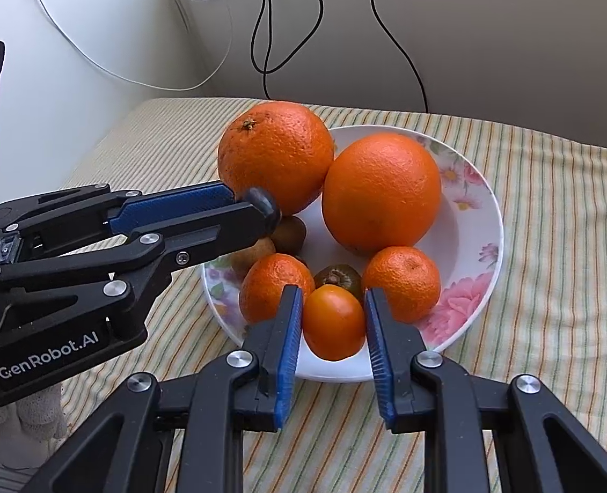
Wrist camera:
i need the depth for the spot at (x=372, y=30)
A: 35 cm B: 73 cm
A: 35 cm

Tell me if the spot at (x=85, y=142) is nearer to the camera than 20 cm.
A: Yes B: No
B: No

Which would the camera see as farther away: the spot at (x=83, y=296) or the spot at (x=361, y=329)?
A: the spot at (x=83, y=296) B: the spot at (x=361, y=329)
B: the spot at (x=361, y=329)

